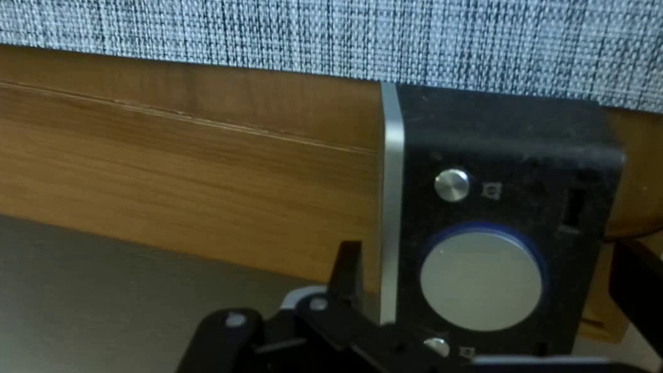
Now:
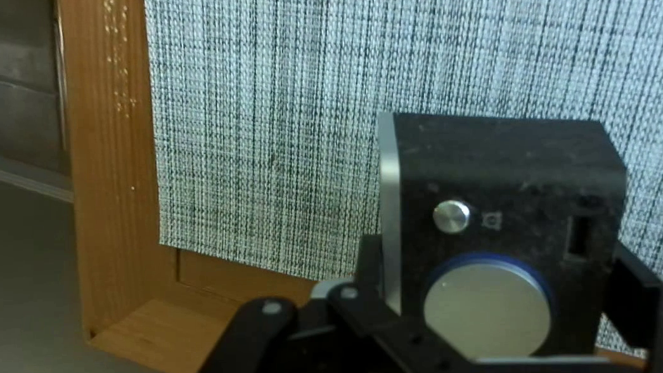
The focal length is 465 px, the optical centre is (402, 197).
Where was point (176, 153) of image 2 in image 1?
out of view
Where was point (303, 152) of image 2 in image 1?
out of view
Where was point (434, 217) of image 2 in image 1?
moved
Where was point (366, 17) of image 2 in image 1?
out of view
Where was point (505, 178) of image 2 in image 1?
moved
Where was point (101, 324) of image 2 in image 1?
out of view
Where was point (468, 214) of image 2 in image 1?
moved
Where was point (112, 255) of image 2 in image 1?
out of view
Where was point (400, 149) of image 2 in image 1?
moved
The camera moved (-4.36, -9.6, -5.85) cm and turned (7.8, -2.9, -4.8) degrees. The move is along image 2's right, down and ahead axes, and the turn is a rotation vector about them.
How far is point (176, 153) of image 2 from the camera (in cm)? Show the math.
In image 1: out of view, so can't triangulate
Estimated depth ≈ 26.9 cm
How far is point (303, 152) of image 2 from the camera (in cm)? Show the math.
In image 1: out of view, so can't triangulate
Estimated depth ≈ 24.9 cm
